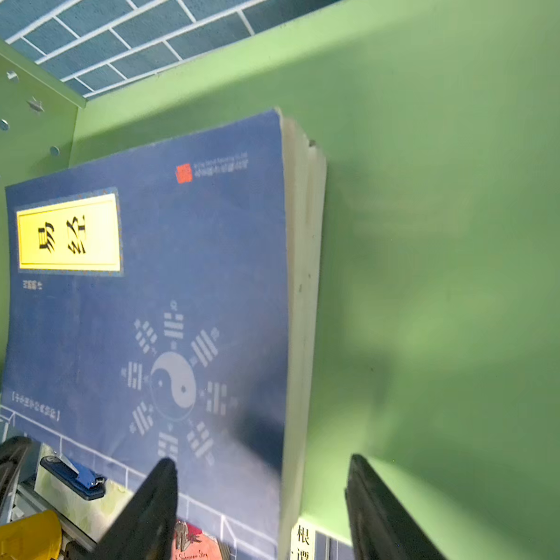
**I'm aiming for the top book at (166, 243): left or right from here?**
Left, as far as I can tell.

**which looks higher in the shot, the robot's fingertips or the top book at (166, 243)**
The top book at (166, 243) is higher in the shot.

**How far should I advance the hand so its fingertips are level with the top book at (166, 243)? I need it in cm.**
Roughly 5.1 centimeters ahead of the tips.

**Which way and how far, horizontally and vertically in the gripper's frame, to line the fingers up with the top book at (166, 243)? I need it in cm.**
The gripper should go 3.2 centimeters to the left and 5.0 centimeters up.

